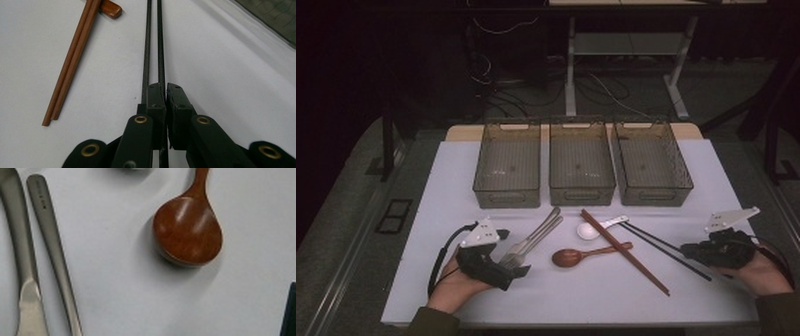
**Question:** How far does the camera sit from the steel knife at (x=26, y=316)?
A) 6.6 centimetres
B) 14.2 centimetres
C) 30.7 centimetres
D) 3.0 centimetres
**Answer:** B

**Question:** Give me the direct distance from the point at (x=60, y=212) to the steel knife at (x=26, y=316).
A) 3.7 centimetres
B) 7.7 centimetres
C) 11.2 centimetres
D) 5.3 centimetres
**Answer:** B

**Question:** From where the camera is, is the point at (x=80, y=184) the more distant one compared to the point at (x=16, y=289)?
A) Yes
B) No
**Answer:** A

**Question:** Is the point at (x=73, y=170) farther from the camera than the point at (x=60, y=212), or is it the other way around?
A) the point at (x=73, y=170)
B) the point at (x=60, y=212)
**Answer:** A

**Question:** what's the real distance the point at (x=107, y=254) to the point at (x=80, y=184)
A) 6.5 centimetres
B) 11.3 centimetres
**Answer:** A

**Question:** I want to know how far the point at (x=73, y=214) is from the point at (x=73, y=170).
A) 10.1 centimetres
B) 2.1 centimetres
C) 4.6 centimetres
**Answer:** C

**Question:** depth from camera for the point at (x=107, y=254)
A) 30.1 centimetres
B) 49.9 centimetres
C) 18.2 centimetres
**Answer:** C

